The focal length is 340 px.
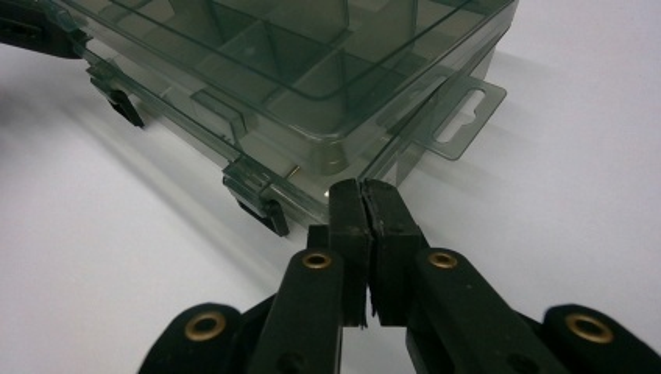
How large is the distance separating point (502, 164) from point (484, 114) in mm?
39

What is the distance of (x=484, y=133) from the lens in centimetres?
16.4

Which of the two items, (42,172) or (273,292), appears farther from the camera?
(42,172)

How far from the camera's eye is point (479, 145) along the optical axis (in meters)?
0.16

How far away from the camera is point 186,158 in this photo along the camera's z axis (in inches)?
7.13

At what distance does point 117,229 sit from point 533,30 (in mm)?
254

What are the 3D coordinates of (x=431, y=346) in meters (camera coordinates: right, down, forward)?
(0.020, 0.031, 0.066)

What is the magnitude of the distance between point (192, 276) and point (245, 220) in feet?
0.11

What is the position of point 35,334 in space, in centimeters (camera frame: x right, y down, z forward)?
(-12.2, 6.1, 13.9)

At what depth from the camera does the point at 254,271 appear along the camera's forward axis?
0.464 feet

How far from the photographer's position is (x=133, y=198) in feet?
0.56

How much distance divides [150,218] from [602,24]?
270mm

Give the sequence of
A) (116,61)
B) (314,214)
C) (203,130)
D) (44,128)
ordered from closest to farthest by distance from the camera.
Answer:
(314,214)
(203,130)
(116,61)
(44,128)

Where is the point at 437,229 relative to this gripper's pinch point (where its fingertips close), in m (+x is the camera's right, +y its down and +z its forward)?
(0.036, 0.012, 0.029)

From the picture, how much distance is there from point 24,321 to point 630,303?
9.27 inches

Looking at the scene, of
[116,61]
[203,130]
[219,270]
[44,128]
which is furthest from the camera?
[44,128]

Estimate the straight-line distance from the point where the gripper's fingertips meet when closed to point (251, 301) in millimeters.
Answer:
60

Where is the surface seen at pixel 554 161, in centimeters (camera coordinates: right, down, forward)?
(10.1, -1.1, 15.1)

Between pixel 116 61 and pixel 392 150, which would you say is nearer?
pixel 392 150

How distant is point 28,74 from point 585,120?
1.170ft

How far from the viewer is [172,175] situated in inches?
6.93

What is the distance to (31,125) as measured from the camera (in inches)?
8.40

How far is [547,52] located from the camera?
189mm

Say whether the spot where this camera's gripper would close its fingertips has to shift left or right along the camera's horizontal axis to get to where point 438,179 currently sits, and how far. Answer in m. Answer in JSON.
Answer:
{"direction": "right", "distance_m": 0.041}

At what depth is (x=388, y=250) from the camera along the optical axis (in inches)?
2.82

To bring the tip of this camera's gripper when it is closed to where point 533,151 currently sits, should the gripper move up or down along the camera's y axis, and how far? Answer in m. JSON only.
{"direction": "up", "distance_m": 0.022}

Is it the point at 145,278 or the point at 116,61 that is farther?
the point at 116,61
